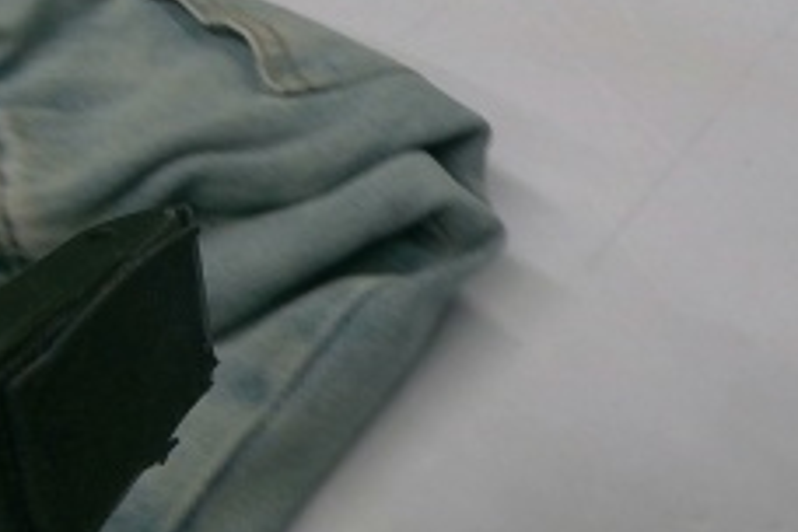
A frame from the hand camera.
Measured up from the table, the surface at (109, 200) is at 1.6 inches.
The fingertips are 2.6 inches off the table.
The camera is 5.8 inches above the table.
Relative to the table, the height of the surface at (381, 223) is 1.0 inches.
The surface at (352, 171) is 1.2 inches above the table.
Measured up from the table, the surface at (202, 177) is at 1.5 inches.
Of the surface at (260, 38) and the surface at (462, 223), the surface at (462, 223) is lower.
